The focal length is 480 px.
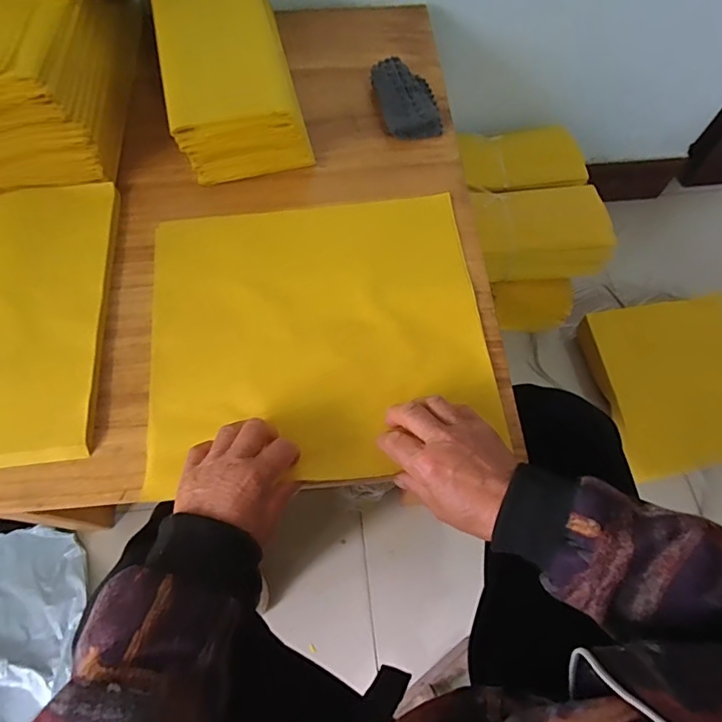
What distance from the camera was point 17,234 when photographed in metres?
0.514

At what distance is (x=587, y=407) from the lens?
474 mm

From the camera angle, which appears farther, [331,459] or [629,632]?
[331,459]

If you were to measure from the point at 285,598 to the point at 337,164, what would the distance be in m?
0.656

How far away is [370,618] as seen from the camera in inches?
30.44

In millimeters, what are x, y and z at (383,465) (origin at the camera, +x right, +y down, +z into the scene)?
(20, 91, 416)

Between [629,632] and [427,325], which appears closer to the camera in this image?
[629,632]

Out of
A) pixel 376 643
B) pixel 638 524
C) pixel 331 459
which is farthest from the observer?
pixel 376 643

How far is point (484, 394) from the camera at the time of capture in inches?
17.28

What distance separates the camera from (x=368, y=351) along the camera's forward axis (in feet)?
1.520

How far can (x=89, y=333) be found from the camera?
467 mm

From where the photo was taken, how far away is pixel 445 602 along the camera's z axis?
2.610 ft

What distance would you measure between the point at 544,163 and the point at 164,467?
2.658ft

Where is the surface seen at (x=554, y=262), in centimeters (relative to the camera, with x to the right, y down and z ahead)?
(32.2, -16.3, 80.0)

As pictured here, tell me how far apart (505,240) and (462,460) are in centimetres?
55.8

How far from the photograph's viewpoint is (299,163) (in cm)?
53.2

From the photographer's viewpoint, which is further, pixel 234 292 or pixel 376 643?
pixel 376 643

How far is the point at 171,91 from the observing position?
480 mm

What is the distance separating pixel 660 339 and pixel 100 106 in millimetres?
1039

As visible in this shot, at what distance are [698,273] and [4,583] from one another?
5.474 ft

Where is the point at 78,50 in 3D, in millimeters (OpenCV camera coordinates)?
(-289, -318, 492)

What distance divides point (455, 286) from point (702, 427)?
2.532ft

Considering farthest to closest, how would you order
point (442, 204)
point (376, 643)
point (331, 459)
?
point (376, 643) → point (442, 204) → point (331, 459)
